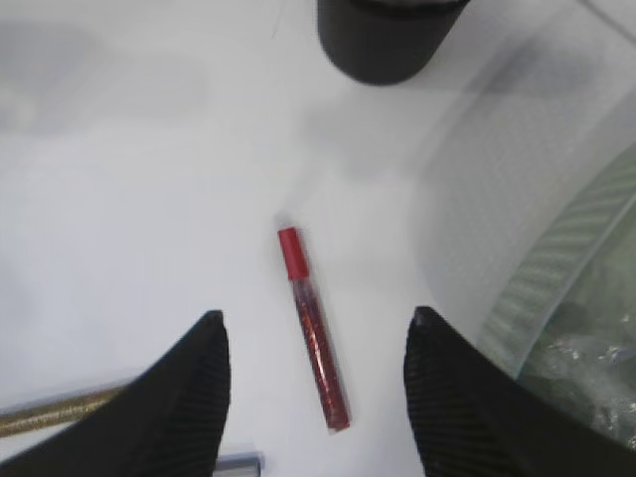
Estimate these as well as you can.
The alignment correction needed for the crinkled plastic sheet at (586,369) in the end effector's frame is 15.1 cm right and 11.4 cm down.
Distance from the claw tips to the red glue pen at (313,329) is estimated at 18.4 cm.
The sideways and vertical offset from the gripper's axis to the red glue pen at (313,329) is 0.1 cm right and 11.2 cm down.
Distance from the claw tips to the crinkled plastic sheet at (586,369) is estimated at 21.8 cm.
